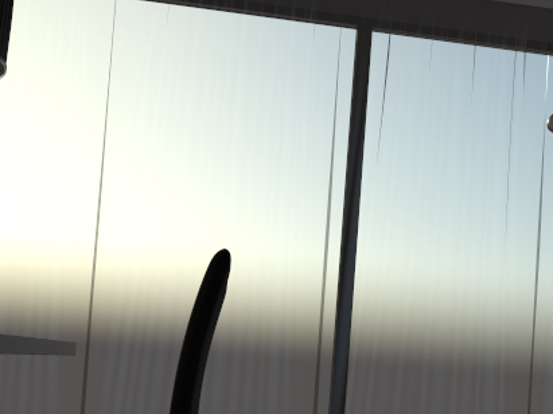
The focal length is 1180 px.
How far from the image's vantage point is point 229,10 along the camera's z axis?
5.84 m

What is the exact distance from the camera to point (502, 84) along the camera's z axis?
602 cm

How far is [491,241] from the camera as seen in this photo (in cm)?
594

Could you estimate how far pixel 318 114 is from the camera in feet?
19.3

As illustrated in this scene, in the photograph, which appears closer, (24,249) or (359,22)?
(24,249)

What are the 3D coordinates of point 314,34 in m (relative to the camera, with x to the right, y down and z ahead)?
(0.19, -0.84, 5.87)

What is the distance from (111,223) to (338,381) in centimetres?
132

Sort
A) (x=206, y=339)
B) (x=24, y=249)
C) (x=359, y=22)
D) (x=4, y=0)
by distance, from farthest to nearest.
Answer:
(x=359, y=22), (x=24, y=249), (x=4, y=0), (x=206, y=339)

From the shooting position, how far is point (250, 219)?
19.0ft

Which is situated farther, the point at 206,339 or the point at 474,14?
the point at 474,14

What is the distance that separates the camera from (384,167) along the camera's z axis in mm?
5894

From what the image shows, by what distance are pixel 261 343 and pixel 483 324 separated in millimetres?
1137

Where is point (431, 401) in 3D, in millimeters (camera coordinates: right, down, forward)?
(768, 966, 5804)

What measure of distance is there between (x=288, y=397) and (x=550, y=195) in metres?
1.69

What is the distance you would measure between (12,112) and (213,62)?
38.4 inches

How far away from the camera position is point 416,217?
5.87 m

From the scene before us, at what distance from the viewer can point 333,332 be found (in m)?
5.77

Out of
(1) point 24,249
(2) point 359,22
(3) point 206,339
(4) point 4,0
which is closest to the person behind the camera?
(3) point 206,339

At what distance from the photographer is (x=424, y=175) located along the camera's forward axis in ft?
19.5

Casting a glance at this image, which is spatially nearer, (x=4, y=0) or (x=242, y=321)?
(x=4, y=0)

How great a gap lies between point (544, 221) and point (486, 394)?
934 millimetres

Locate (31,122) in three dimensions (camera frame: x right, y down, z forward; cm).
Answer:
(-114, -39, 567)

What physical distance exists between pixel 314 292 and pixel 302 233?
29cm
